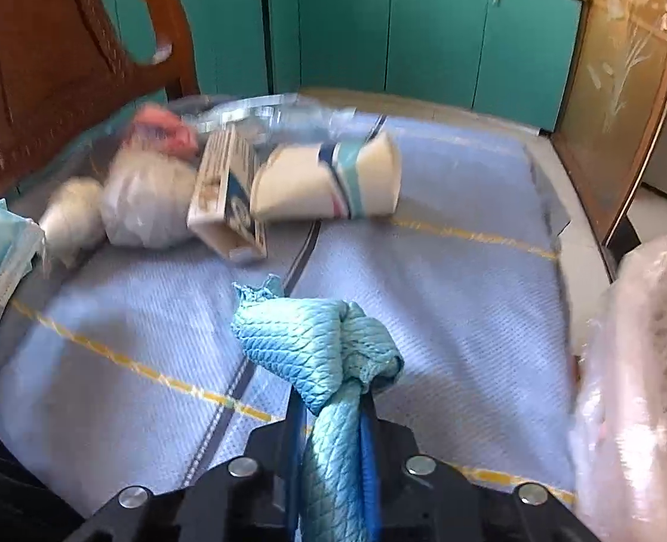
What depth does the camera see the knotted turquoise quilted rag at (x=323, y=347) at? -> 10 cm
Quick one: the table at (x=434, y=299) nearer the lens than the pink wrapper at (x=159, y=126)? -> yes
Estimate the true distance between the table at (x=434, y=299) and the knotted turquoise quilted rag at (x=323, y=347). -> 11 cm
Need depth of the spot at (x=82, y=104) from the camera. -> 26 cm
Taking the spot at (x=180, y=467) as the closer one, how much farther is the small white-and-blue cardboard box at (x=225, y=197)? -> 8 cm
Give the depth of the spot at (x=342, y=315) relative to the camera. -> 12 cm
Which of the spot at (x=148, y=172) and the spot at (x=383, y=90) is at the front, depth-wise? -> the spot at (x=148, y=172)
